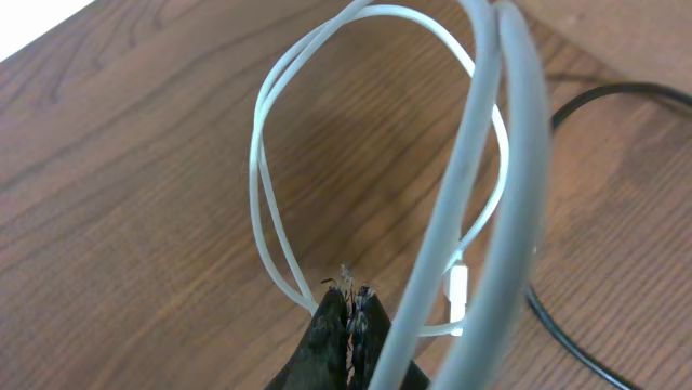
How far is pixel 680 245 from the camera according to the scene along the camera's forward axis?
0.176 meters

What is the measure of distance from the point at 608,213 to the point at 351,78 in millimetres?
164

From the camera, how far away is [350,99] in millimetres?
220

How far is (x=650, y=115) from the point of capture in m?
0.199

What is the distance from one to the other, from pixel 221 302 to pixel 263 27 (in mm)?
184

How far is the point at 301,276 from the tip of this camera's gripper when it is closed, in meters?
0.096

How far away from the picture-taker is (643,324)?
0.166 metres

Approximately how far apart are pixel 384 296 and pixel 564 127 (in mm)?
142

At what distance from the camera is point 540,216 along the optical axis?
18.5cm

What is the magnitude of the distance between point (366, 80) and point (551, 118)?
4.42 inches

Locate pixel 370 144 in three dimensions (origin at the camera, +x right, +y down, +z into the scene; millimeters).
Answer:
(16, -29, 208)

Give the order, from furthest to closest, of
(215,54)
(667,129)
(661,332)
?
(215,54) → (667,129) → (661,332)

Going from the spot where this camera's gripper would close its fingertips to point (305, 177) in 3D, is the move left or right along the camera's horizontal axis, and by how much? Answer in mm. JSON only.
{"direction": "left", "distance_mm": 22}

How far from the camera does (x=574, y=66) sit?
0.699 ft

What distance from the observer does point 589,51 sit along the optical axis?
0.703 ft

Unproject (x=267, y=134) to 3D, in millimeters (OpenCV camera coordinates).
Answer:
(-46, -36, 217)

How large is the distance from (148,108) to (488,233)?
22.5cm

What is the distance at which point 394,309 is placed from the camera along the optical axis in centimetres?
17.9

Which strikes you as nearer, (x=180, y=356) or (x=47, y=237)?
(x=180, y=356)

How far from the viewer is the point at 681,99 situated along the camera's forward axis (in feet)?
0.631

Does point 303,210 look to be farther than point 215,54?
No

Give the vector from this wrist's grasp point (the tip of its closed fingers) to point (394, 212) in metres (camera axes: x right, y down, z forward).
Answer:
(0.029, -0.024, 0.099)

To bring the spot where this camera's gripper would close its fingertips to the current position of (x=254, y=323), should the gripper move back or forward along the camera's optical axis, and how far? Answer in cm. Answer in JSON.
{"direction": "forward", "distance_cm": 8.7}

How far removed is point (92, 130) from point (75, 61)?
0.208 ft

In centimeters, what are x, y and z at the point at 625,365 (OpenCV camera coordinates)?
(13.2, 8.0, 16.2)

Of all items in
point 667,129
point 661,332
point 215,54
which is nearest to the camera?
point 661,332

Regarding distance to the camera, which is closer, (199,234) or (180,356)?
(180,356)
